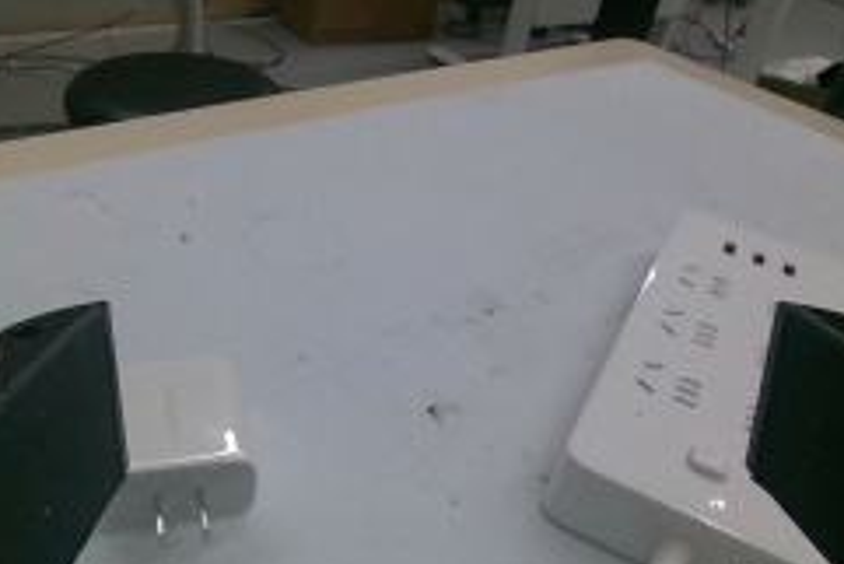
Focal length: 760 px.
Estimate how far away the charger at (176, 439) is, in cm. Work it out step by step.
True span ≈ 5.2 cm
Opposite edges: (176, 362), (176, 523)
Apparent span = 523 − 362 = 161 px
Distance from the camera = focal length × true span / apparent span = 760 × 5.2 / 161 = 24.5 cm
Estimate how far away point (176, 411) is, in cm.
23.8
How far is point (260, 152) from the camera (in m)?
0.450
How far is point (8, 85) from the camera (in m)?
2.013
